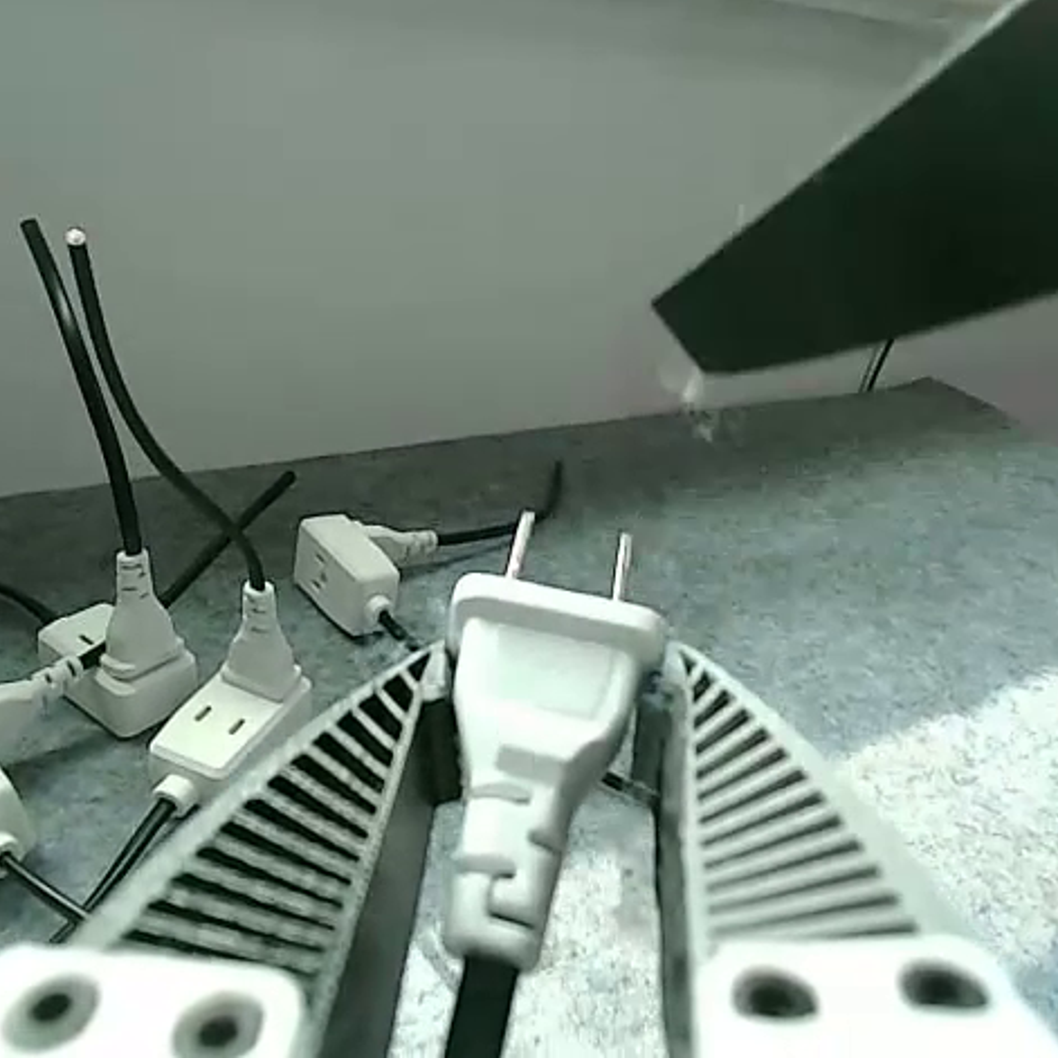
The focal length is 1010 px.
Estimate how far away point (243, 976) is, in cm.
7.3
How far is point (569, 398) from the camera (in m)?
0.569
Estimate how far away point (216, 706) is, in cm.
30.9
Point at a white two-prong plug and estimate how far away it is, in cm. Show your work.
Location: (540, 731)
Endpoints: (479, 956), (566, 591)
Apparent span = sqrt((566 - 479)^2 + (956 - 591)^2) = 375 px
Actual span: about 4.3 cm
Distance from the camera = focal length * actual span / apparent span = 1010 * 4.3 / 375 = 11.6 cm
